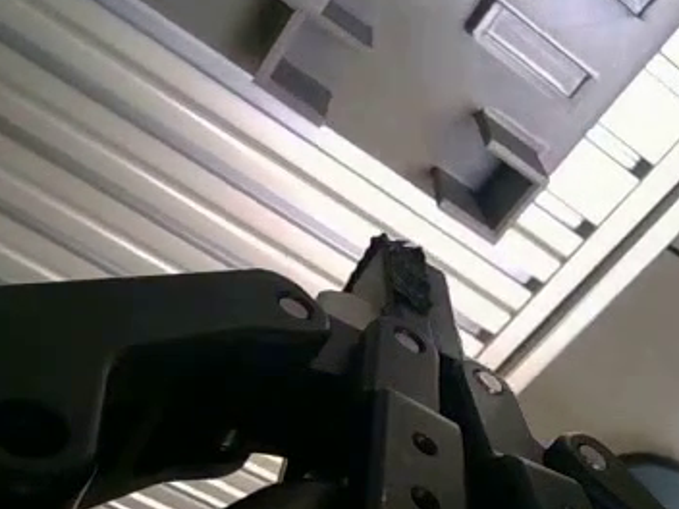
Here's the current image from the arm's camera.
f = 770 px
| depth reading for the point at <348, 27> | 0.311 m. |
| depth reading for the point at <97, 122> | 0.366 m. |
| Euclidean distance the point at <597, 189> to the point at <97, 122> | 0.240 m. |
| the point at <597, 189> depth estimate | 0.370 m. |
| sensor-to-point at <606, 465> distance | 0.110 m. |
